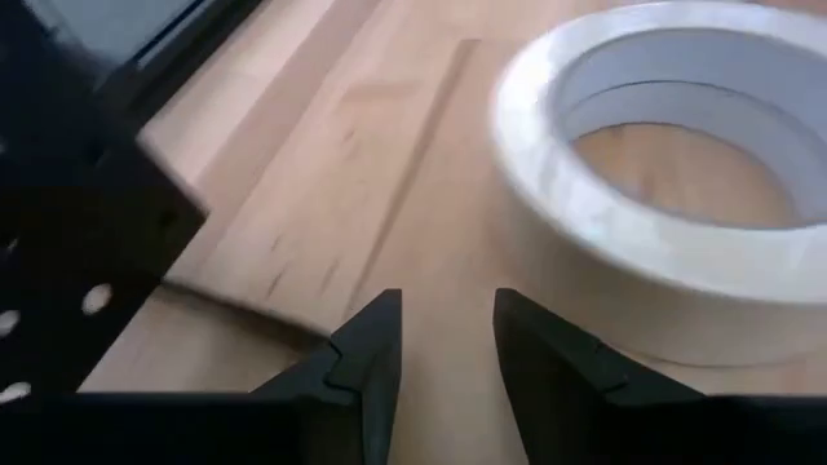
Q: Must the jaws be moved left so they line up with the white tape roll at (582, 220)? Return JSON.
A: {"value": false}
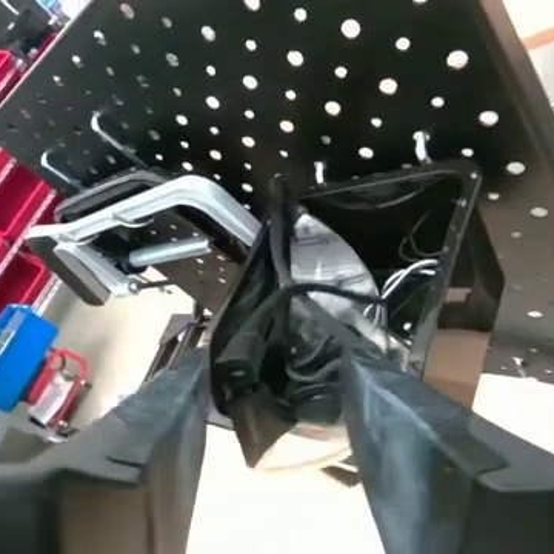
Q: Must the jaws be moved left so they line up with the small black box-shaped bin at (420, 254)? Return JSON.
A: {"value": false}
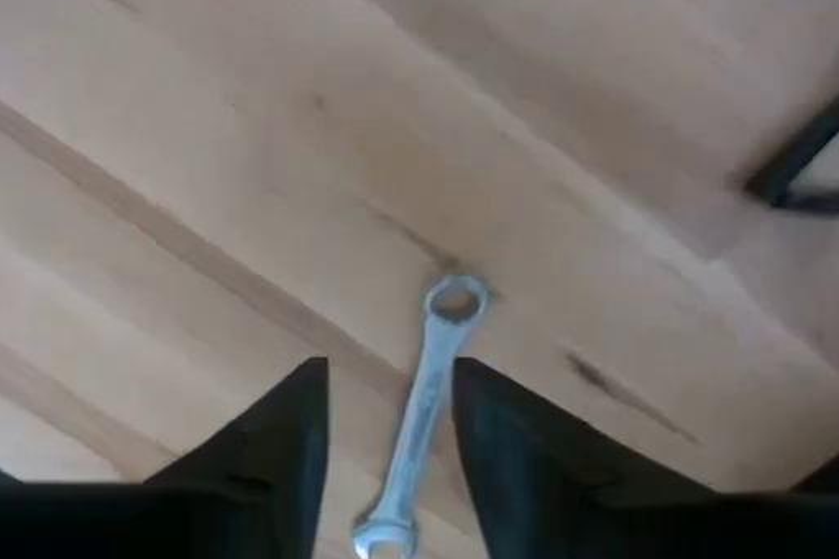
Q: Must the jaws be moved left so they line up with the small silver wrench? Return JSON.
A: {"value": false}
